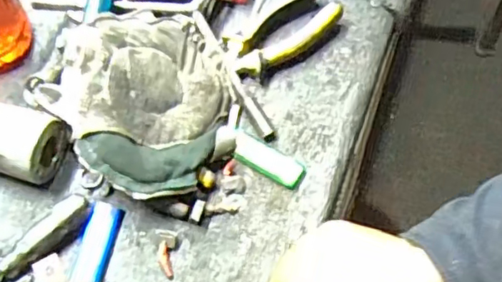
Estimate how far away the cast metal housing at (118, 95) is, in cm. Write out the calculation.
Edges: (33, 99), (230, 99)
Physical span ≈ 15.9 cm
Span in the image = 230 − 33 = 197 px
Focal length ≈ 560 px
Depth = focal length × physical span / span in the image = 560 × 15.9 / 197 = 45.2 cm
